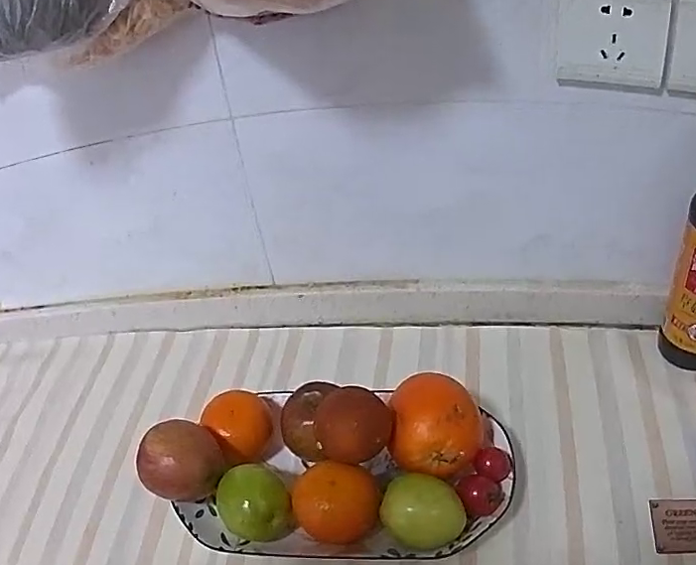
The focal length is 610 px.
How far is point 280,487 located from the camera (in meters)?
0.429

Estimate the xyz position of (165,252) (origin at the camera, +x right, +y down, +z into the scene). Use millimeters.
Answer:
(-187, -36, 617)

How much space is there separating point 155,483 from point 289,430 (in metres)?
0.112

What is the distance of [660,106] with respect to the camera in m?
0.443

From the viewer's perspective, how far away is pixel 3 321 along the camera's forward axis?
2.271 ft

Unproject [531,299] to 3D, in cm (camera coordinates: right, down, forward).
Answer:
(17.7, 1.3, 58.0)

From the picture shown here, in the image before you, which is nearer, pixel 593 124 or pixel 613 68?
pixel 613 68

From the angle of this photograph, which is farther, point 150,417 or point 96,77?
point 150,417

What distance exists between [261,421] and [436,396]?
14.6 cm

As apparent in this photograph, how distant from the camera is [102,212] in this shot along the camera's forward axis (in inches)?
23.22

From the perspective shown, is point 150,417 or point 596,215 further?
point 150,417

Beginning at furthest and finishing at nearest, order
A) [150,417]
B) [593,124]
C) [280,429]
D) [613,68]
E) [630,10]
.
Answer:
[150,417], [280,429], [593,124], [613,68], [630,10]

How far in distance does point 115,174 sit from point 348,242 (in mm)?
236

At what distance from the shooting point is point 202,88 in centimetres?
49.6

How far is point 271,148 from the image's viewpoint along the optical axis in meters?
0.529

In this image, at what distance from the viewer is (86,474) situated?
0.527m

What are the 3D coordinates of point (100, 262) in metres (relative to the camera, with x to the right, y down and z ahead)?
(-0.267, -0.031, 0.633)

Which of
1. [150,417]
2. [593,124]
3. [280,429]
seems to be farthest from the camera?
[150,417]

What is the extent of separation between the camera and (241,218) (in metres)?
0.580

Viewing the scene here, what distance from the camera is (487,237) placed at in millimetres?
558

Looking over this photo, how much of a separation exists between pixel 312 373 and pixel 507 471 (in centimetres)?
22.2

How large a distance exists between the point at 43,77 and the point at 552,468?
563mm

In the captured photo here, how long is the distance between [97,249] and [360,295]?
0.285 meters
